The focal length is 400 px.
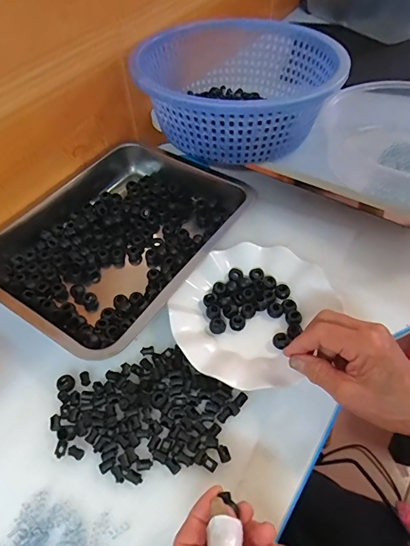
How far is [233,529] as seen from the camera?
0.267 m

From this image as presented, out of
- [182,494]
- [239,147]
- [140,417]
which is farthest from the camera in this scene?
[239,147]

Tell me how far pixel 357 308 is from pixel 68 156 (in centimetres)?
42.6

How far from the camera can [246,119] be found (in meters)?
0.455

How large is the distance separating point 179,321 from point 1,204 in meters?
0.268

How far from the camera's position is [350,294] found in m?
0.475

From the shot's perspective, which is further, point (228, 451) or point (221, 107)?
point (221, 107)

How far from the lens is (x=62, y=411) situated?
39.0 cm

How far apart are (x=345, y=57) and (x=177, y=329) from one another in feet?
1.363

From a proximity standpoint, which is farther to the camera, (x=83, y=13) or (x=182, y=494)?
(x=83, y=13)

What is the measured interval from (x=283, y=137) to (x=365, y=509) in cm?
43.8

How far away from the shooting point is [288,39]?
602mm

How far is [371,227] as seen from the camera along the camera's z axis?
1.805 feet

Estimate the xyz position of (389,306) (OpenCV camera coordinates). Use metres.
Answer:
(0.220, 0.040, 0.470)

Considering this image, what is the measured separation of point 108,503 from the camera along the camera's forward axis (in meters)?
0.341

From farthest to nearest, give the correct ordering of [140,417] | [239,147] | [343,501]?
[239,147]
[343,501]
[140,417]

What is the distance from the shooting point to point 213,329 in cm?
43.6

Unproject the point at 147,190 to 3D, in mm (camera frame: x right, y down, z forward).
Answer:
(-86, -123, 588)

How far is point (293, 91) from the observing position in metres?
0.624

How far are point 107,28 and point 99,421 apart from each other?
1.554 ft

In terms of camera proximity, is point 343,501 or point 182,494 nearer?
point 182,494

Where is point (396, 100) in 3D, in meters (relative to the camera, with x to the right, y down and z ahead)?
(0.301, -0.271, 0.621)

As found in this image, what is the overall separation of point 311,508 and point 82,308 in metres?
0.337
